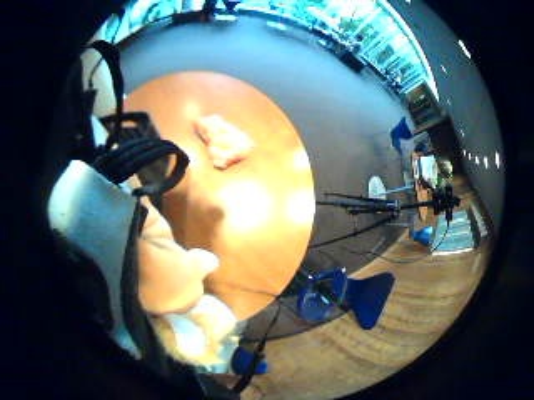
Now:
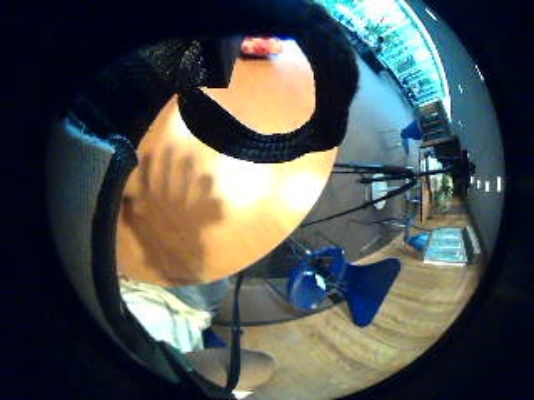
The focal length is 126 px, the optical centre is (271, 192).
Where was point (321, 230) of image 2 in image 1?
[324, 247]
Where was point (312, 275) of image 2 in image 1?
[317, 296]
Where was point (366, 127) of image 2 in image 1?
[355, 135]
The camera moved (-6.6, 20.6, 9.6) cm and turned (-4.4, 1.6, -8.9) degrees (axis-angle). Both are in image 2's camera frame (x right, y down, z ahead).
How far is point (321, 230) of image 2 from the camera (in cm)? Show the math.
Same point in image 1: (324, 247)
Lens distortion: too large to triangulate
Depth ≈ 130.3 cm
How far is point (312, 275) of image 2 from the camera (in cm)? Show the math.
Same point in image 1: (317, 296)
Lens distortion: too large to triangulate
Depth ≈ 78.4 cm
